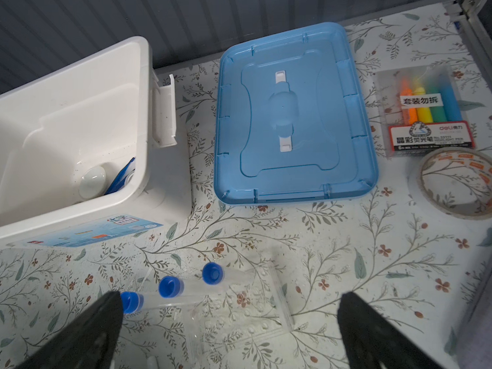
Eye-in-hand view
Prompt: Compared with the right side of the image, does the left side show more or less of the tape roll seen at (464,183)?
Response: less

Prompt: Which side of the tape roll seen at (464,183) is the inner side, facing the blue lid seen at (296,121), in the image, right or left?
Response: left

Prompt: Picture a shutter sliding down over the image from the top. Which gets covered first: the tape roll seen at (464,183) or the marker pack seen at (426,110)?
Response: the marker pack

